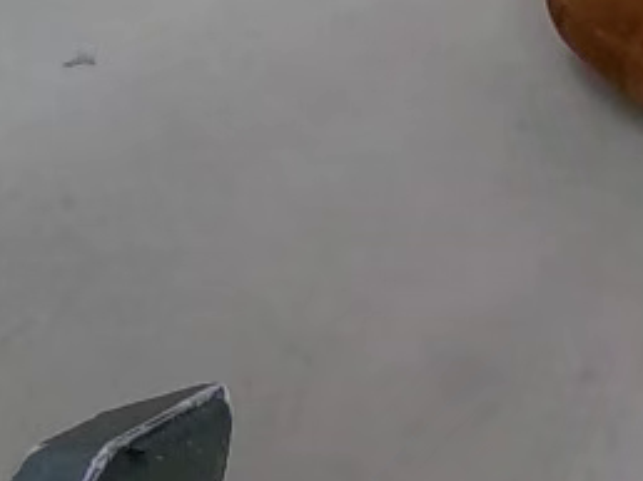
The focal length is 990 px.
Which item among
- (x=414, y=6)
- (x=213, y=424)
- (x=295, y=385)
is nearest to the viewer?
(x=213, y=424)

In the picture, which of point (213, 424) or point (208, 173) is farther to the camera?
point (208, 173)

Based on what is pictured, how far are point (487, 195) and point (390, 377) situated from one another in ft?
0.197

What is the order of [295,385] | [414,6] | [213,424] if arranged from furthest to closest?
[414,6], [295,385], [213,424]

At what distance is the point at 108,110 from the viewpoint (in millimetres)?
278

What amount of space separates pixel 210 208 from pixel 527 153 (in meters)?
0.084

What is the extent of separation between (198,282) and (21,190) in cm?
5.4

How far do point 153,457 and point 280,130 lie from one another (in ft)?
0.634

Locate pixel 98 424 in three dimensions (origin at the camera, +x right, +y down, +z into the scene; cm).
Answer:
(-1.9, 1.6, 9.0)

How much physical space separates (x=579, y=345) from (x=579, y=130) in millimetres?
71

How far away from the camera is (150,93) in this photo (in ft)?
0.924

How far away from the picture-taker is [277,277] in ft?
0.784

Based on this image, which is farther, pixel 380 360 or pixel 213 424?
pixel 380 360

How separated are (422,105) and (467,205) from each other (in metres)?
0.038

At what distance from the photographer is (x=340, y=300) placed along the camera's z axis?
234 mm

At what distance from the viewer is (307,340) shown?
0.746ft

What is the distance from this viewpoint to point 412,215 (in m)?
0.250

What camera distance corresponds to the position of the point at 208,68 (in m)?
0.287

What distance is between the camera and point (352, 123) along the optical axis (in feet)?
0.890

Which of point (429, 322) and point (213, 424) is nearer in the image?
point (213, 424)

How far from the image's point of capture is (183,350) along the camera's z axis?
0.228 meters

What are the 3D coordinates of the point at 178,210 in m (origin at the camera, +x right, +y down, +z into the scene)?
(-0.034, -0.007, 0.254)

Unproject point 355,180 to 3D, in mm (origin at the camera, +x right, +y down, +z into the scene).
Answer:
(9, -15, 258)
